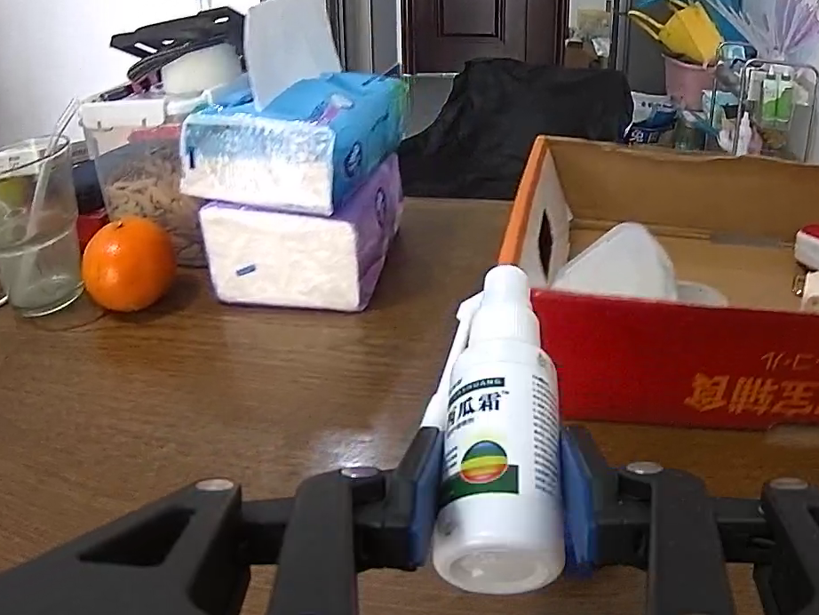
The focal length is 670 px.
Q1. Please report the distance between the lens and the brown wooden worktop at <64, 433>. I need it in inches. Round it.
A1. 11 in

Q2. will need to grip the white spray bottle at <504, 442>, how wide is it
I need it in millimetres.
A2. 26 mm

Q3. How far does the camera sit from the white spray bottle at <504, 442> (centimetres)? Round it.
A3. 14 cm

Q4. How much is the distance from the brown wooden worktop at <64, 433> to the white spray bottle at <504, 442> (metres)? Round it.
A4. 0.27 m

